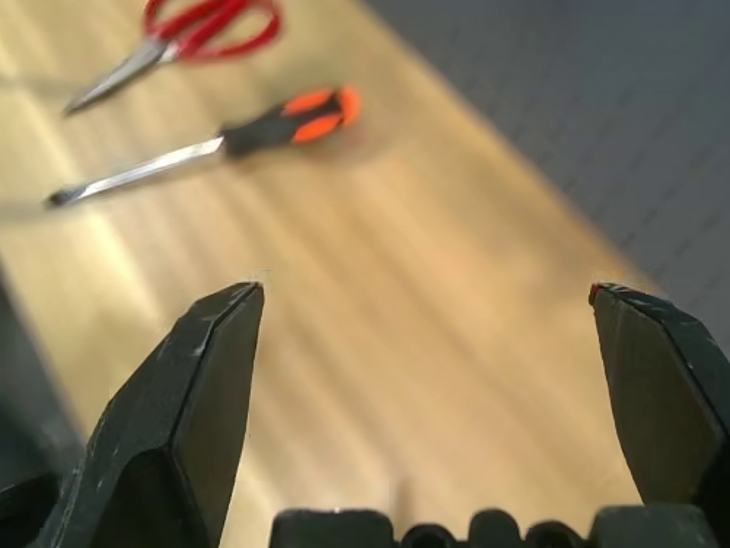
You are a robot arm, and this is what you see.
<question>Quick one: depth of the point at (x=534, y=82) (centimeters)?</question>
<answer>around 32.2 centimeters</answer>
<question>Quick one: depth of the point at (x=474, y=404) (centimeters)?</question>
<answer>around 27.8 centimeters</answer>
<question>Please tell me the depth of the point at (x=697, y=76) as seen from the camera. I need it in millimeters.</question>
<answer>around 246 millimeters</answer>
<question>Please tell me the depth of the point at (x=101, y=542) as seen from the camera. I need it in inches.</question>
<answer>around 2.7 inches</answer>
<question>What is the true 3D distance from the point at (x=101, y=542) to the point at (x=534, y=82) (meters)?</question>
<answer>around 0.316 meters</answer>
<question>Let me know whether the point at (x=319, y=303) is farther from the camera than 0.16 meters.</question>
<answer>yes</answer>
